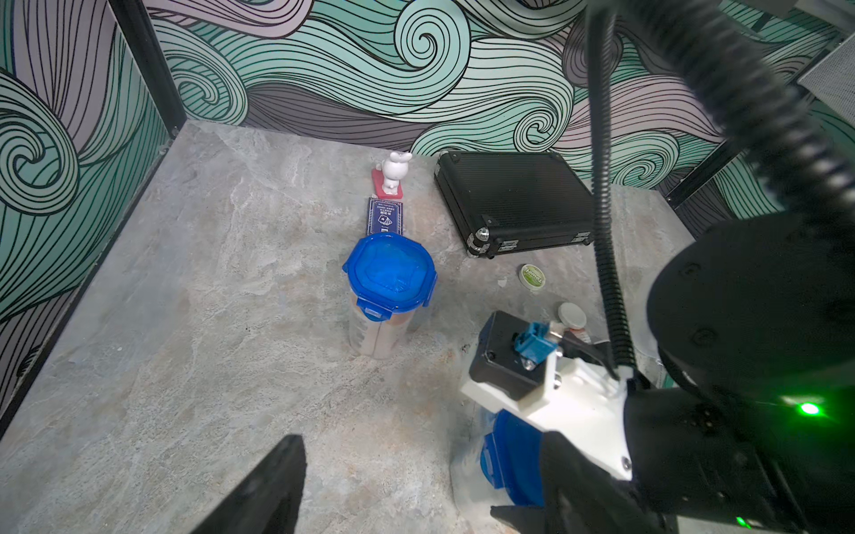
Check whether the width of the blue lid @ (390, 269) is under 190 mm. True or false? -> true
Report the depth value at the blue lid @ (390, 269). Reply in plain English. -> Measured from the camera, the blue lid @ (390, 269) is 288 mm away.
